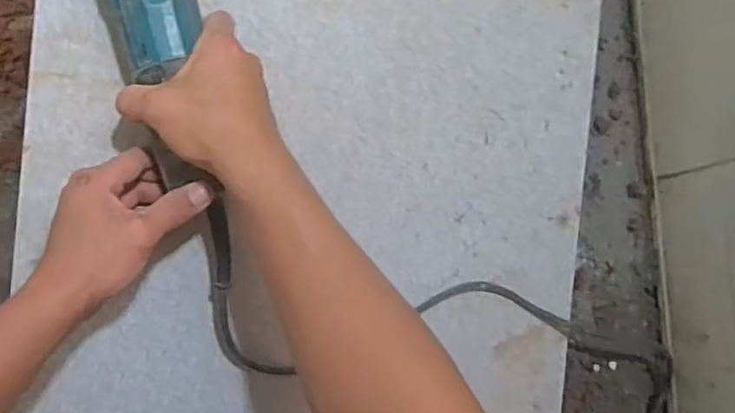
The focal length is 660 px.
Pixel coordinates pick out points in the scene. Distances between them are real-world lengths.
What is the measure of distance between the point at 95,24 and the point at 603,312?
54.0 cm

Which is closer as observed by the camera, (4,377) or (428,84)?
(4,377)

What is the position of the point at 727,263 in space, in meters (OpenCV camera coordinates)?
(0.293, 0.048, 0.604)

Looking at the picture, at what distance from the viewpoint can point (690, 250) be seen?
2.126 ft

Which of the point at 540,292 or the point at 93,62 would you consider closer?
the point at 93,62

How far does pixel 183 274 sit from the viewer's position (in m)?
0.54

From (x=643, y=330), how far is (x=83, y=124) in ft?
1.82

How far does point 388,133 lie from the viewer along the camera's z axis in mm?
597

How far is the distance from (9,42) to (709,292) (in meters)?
0.67

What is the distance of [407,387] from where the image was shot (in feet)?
1.17

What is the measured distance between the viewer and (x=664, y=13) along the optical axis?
0.67 m

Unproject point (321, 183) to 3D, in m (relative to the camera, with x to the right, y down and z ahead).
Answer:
(-0.041, -0.020, 0.573)

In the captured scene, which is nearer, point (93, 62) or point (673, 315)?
point (93, 62)

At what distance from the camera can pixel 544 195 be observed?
645 millimetres

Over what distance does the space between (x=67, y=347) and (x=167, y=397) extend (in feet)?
0.30

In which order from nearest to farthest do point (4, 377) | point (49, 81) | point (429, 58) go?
point (4, 377) → point (49, 81) → point (429, 58)

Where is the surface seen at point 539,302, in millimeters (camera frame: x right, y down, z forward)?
(154, 89, 644)

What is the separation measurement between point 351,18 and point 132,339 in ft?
1.08

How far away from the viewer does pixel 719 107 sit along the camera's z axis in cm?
61.2

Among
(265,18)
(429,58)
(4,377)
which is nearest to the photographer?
(4,377)

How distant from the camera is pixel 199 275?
53.9 cm

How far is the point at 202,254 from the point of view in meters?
0.54

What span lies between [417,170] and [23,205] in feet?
1.10
